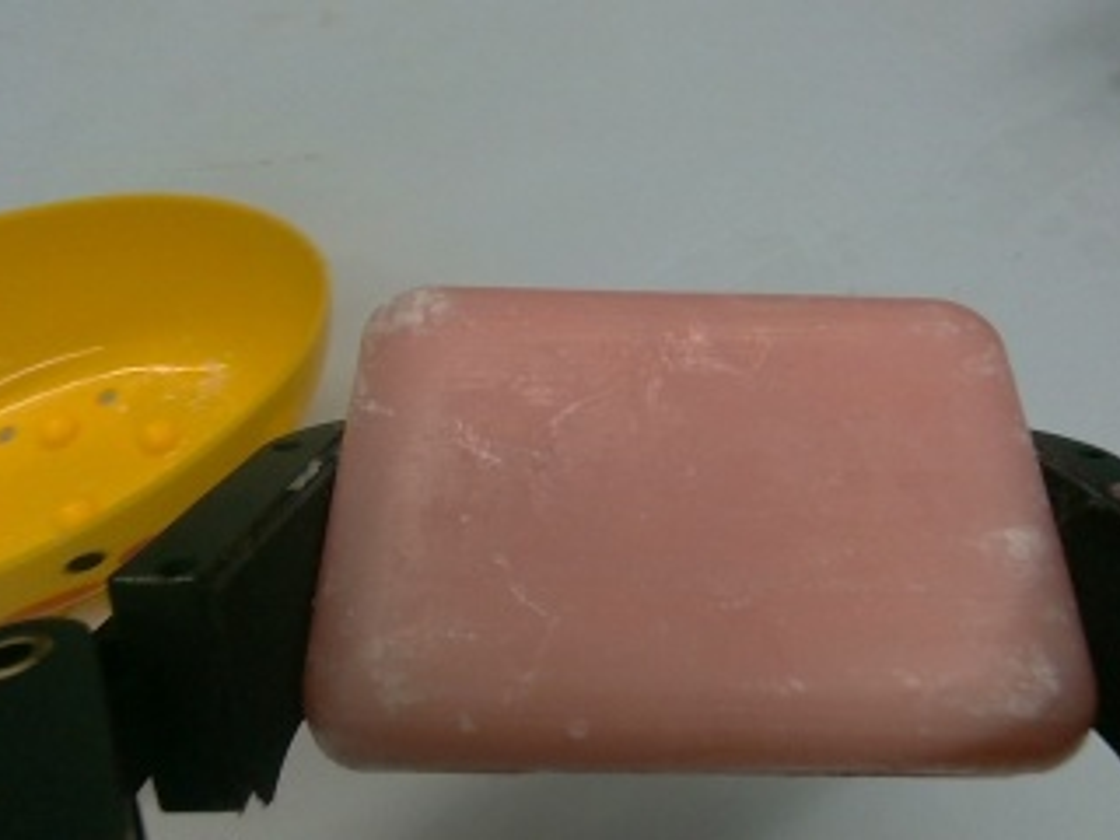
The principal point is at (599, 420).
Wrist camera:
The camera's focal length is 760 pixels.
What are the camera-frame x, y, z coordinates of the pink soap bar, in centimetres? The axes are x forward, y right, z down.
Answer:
7.2, 0.9, 1.2
